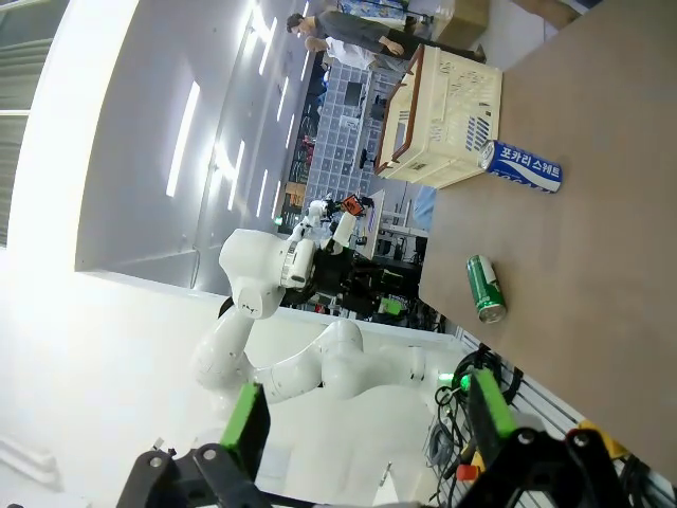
Length of the straight line joining the green can at pixel x=487, y=289 and the spot at x=74, y=488? Tell me briefly. Somewhere around 3.02 m.
the green can at pixel x=487, y=289 further from lens than the basket at pixel x=444, y=118
Return a boolean. False
When you look at this photo, can you tell me which of the two, the blue can at pixel x=525, y=165 or the spot at x=145, y=356, is positioned farther away from the camera that took it? Tell me briefly. The spot at x=145, y=356 lies farther out.
How much is the distance from the spot at x=90, y=347 to the blue can at pixel x=525, y=165? Tell me briefly. 2.24 m
Compared with the spot at x=437, y=106, is the spot at x=90, y=347 closer to the camera? Return a boolean. False
Next, the distance between the basket at pixel x=444, y=118 and the spot at x=437, y=106. Tell me briefly. About 0.03 m.
